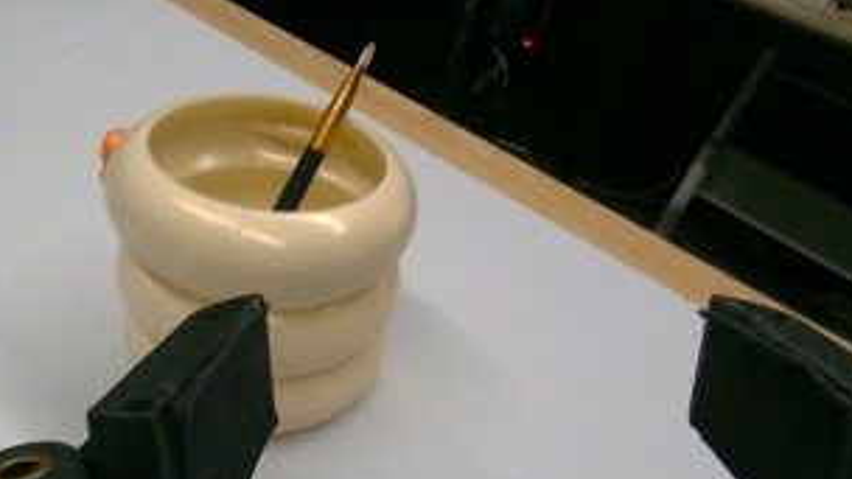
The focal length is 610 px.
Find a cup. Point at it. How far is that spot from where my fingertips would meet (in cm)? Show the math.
Where the fingertips would meet: pixel (478, 346), depth ≈ 11.2 cm
Cup: pixel (197, 163), depth ≈ 23.0 cm
Ahead = object depth - fingertip depth = 23.0 - 11.2 = 11.8 cm
Right of the fingertips ≈ -9.7 cm
Down from the fingertips ≈ -6.2 cm
Total distance = sqrt(ahead^2 + right^2 + down^2) = sqrt(11.8^2 + (-9.7)^2 + (-6.2)^2) = 16.5 cm
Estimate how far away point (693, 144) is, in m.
1.807
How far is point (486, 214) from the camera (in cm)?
39.5
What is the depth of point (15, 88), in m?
0.380
